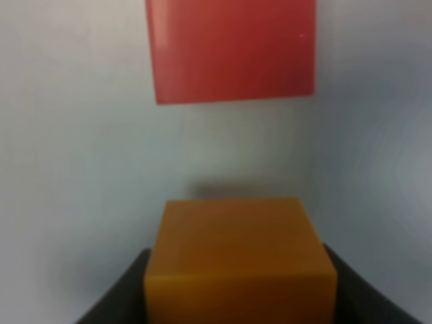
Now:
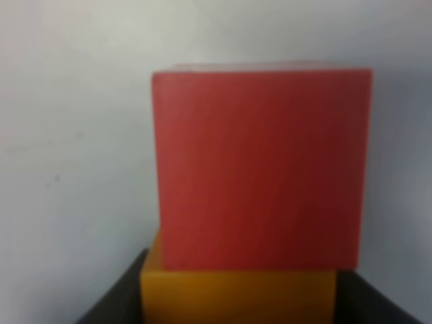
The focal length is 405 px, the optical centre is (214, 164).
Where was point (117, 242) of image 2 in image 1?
[138, 95]
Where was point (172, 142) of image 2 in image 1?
out of view
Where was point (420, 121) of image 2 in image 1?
out of view
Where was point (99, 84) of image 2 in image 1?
out of view
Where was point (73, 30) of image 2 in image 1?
out of view
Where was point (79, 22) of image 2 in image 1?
out of view
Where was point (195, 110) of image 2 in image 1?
out of view
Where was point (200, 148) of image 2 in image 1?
out of view
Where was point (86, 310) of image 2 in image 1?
on the gripper
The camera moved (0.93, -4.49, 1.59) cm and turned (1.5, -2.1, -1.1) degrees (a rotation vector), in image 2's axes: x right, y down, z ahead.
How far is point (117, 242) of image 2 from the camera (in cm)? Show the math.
In image 1: (138, 95)
Lens distortion: small
Corrected for the turn = (138, 95) rotated by (-1.5, 2.1, 1.1) degrees = (155, 105)
Shift in y = 105 − 242 = -137 px
Pixels from centre = 105 − 164 = -59 px
Depth = (focal length × move down − pixels from centre × move ahead) / shift = (405 × (-4.49) − (-59) × 1.59) / (-137) = (-1818.45 − (-93.81)) / (-137) = -1724.64 / (-137) = 12.6 cm
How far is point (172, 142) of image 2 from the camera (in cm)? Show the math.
In image 1: out of view, so can't triangulate
Estimated depth ≈ 8.0 cm
